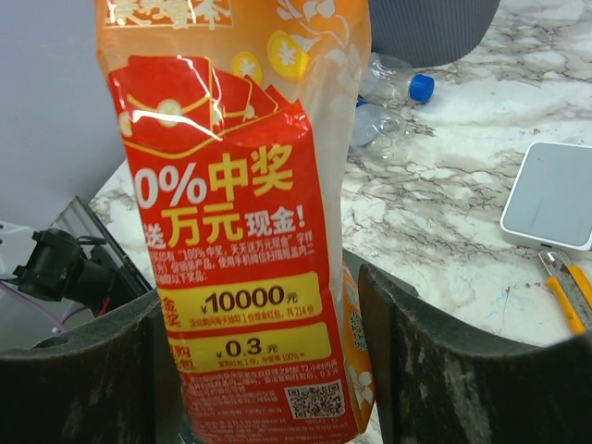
> What depth would a depth sensor at the camera report for the orange bottle at pixel (x=232, y=185)? (in cm) Round it.
I'd estimate 8 centimeters.
> Tell me by how much point (x=333, y=338) is farther from the camera than point (x=499, y=410). (in cm) Round it.
Roughly 3 centimeters farther from the camera.
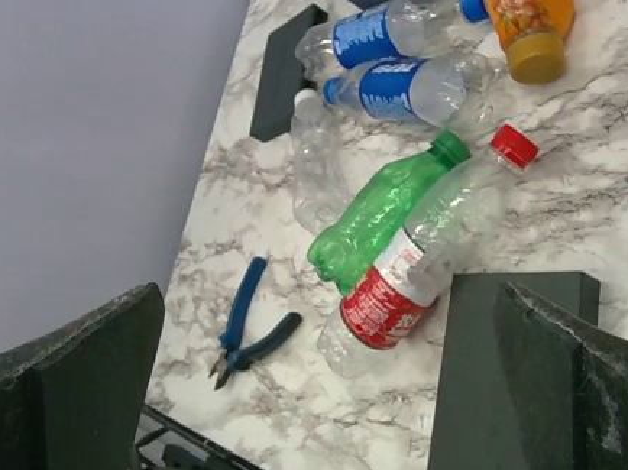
> What depth would a depth sensor at the camera report for point (x=414, y=182)? (in cm) Round it.
I'd estimate 45 centimeters.
> Tell me by how much the green bottle at pixel (x=379, y=213) is farther from the camera than point (x=599, y=366). (in cm) Round it.
Roughly 37 centimeters farther from the camera.
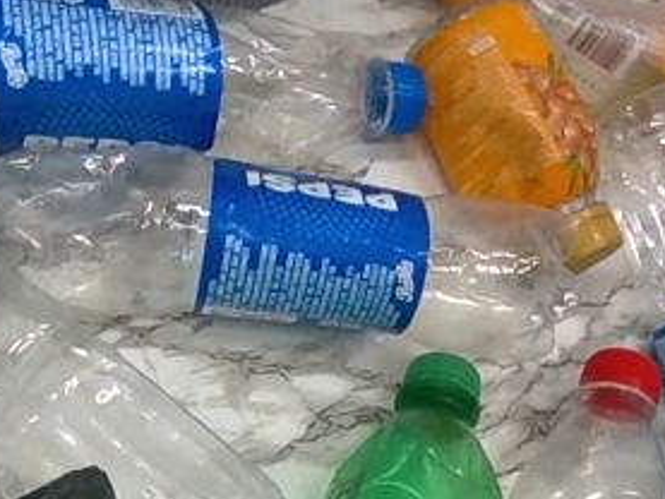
> What depth would a depth sensor at the camera report for point (x=464, y=353)? (in cm) Round it.
I'd estimate 37 centimeters.
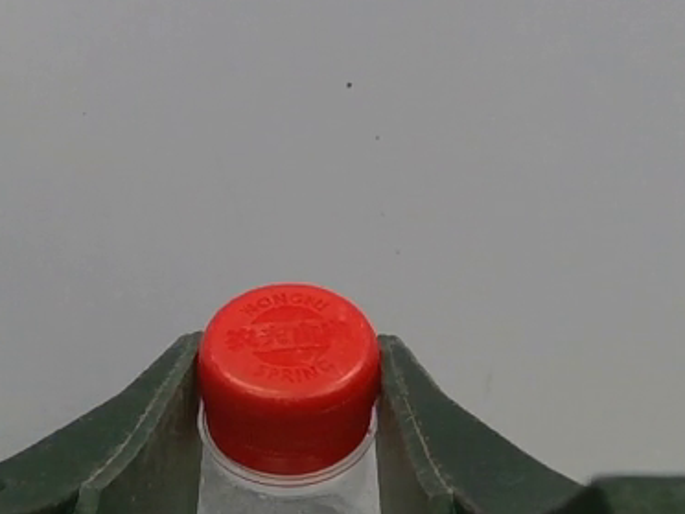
> What depth would a depth sensor at the camera report for the red cap at pixel (x=288, y=373)? (in cm) Round it.
I'd estimate 13 centimeters.
